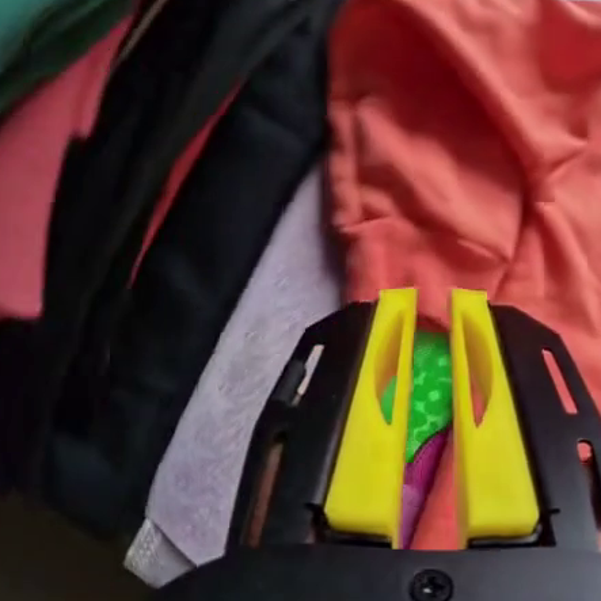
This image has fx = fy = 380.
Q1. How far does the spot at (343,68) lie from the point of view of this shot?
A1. approximately 24 cm

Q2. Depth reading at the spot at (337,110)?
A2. approximately 24 cm

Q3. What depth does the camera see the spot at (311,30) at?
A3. approximately 23 cm

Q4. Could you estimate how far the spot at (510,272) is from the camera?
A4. approximately 24 cm

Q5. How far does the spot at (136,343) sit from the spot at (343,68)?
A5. approximately 22 cm

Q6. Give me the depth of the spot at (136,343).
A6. approximately 23 cm

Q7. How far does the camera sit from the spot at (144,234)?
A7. approximately 22 cm

